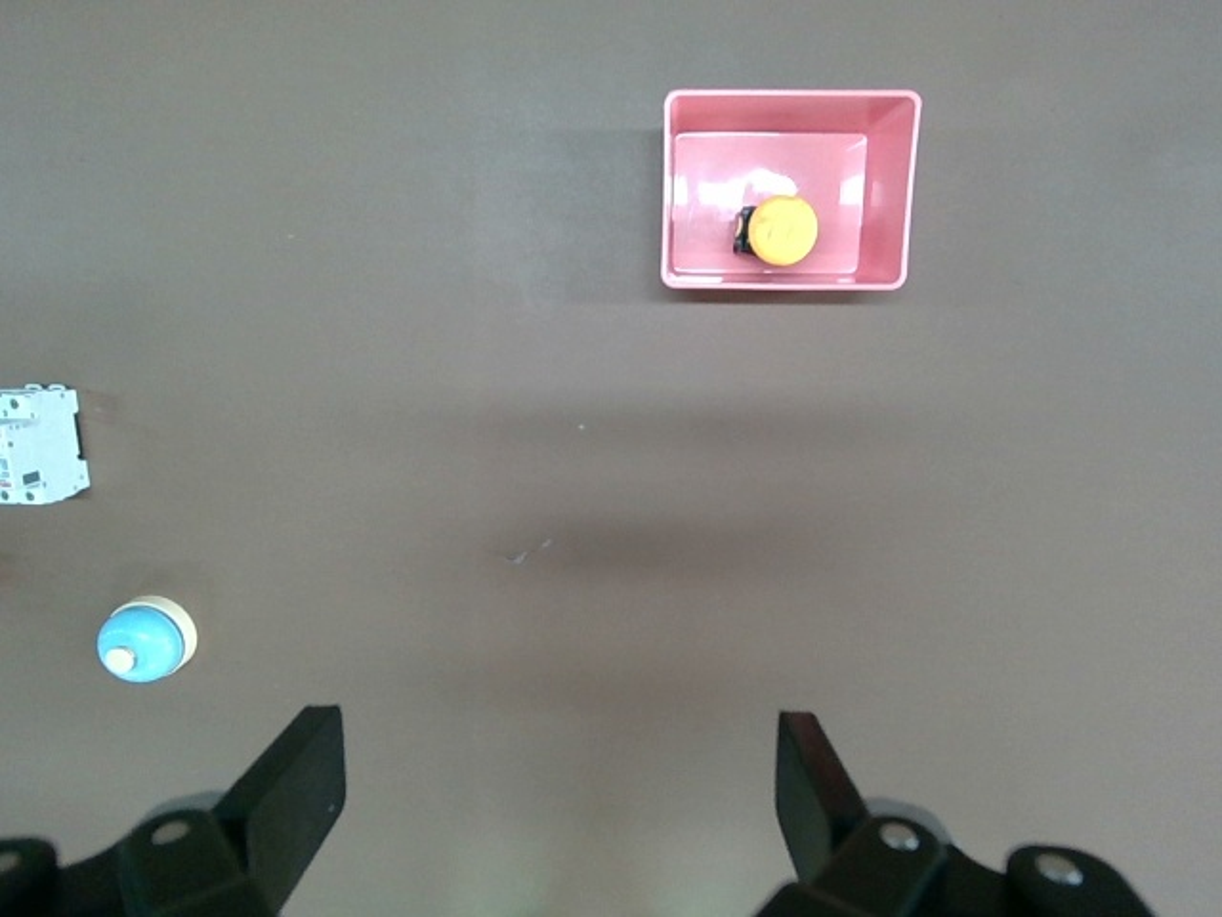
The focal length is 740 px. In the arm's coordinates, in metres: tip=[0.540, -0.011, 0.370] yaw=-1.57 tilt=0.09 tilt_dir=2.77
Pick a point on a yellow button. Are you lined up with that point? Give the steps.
Yellow button: pixel (783, 228)
Where the gripper would land: (612, 439)
Gap right in the image ≈ 0.101 m
Gap up in the image ≈ 0.135 m
Image right, in the arm's axes = (cos(yaw), sin(yaw)) = (cos(-1.57), sin(-1.57)) = (0.001, -1.000)
Image up, in the arm's axes = (-sin(yaw), cos(yaw)) = (1.000, 0.001)
Move = gap right * image right + gap up * image up = 0.101 * (0.001, -1.000) + 0.135 * (1.000, 0.001) = (0.135, -0.101) m
New position = tip + move = (0.540, -0.011) + (0.135, -0.101) = (0.675, -0.112) m
Distance to move = sqrt(0.135^2 + (-0.101)^2) = 0.169 m
Lined up (within 0.02 m)? 0.169 >= 0.02, so no
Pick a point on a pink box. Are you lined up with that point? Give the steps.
Pink box: pixel (833, 148)
Where the gripper would land: (612, 439)
Gap right in the image ≈ 0.148 m
Gap up in the image ≈ 0.194 m
Image right, in the arm's axes = (cos(yaw), sin(yaw)) = (cos(-1.57), sin(-1.57)) = (0.001, -1.000)
Image up, in the arm's axes = (-sin(yaw), cos(yaw)) = (1.000, 0.001)
Move = gap right * image right + gap up * image up = 0.148 * (0.001, -1.000) + 0.194 * (1.000, 0.001) = (0.194, -0.148) m
New position = tip + move = (0.540, -0.011) + (0.194, -0.148) = (0.734, -0.159) m
Distance to move = sqrt(0.194^2 + (-0.148)^2) = 0.244 m
Lined up (within 0.02 m)? 0.244 >= 0.02, so no
